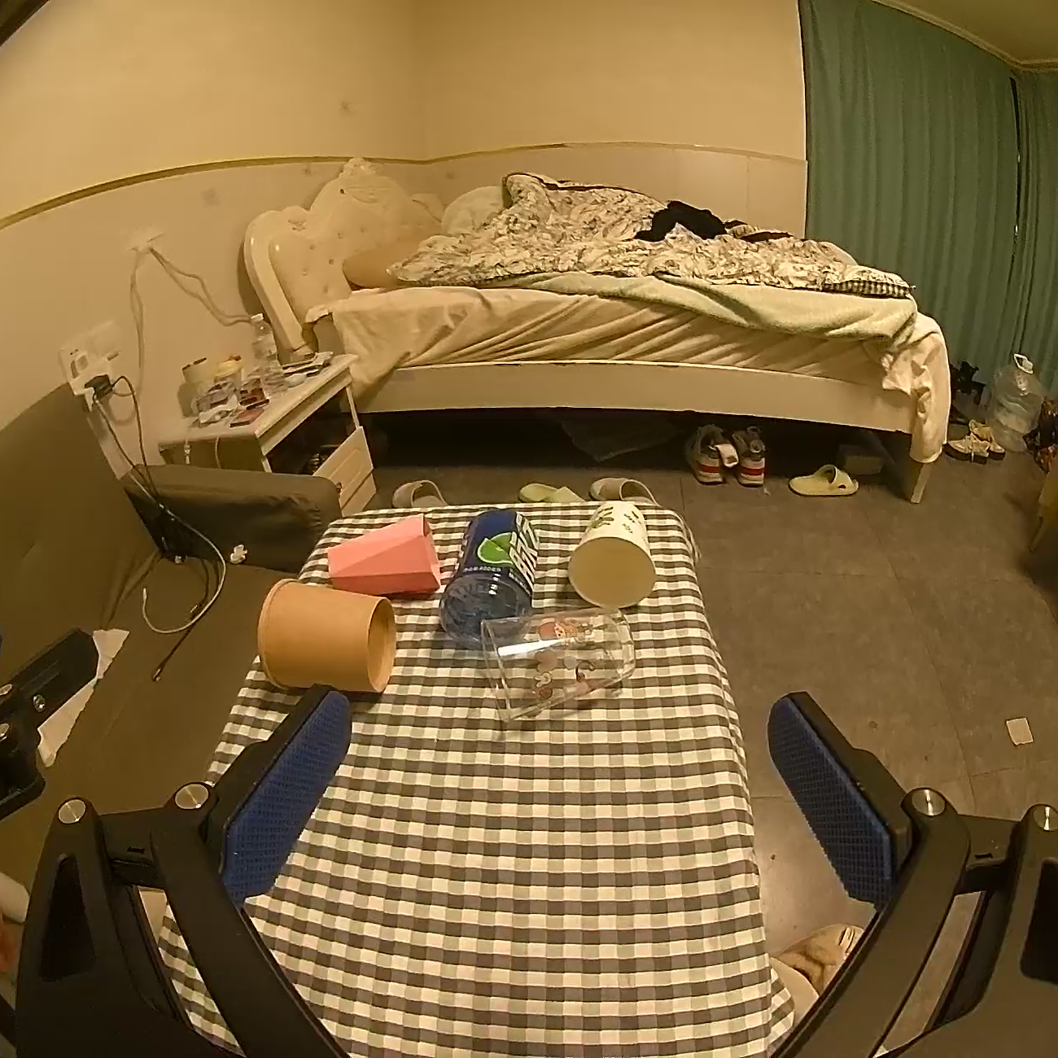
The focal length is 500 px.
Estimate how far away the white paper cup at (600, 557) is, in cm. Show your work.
Real size ≈ 6.9 cm
Opposite edges: (568, 565), (650, 546)
Size in pixels = √((650 − 568)² + (565 − 546)²) = 84 px
Distance from the camera = focal length × real size ÷ size in pixels = 500 × 6.9 ÷ 84 = 41.1 cm
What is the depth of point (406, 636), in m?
0.41
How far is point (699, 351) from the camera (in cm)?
124.1
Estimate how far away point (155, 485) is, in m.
0.78
